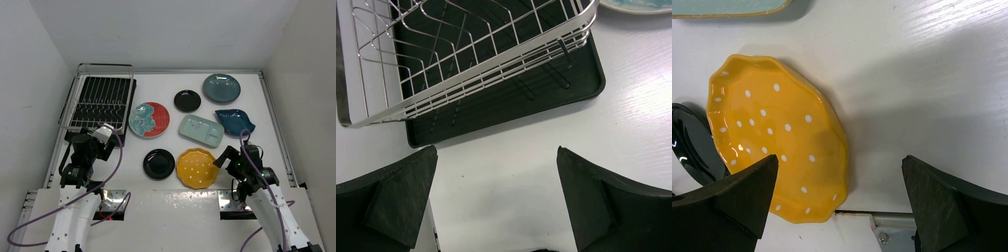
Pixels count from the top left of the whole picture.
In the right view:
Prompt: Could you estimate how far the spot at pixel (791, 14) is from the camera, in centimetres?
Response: approximately 16.8 cm

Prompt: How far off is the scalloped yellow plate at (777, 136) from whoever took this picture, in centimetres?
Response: approximately 22.3 cm

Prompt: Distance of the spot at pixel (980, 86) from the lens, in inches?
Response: approximately 5.0 in

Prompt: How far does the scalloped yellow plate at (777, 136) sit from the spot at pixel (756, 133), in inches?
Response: approximately 1.3 in

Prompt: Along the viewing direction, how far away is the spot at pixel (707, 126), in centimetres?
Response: approximately 28.2 cm

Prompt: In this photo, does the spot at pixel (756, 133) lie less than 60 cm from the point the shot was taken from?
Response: yep

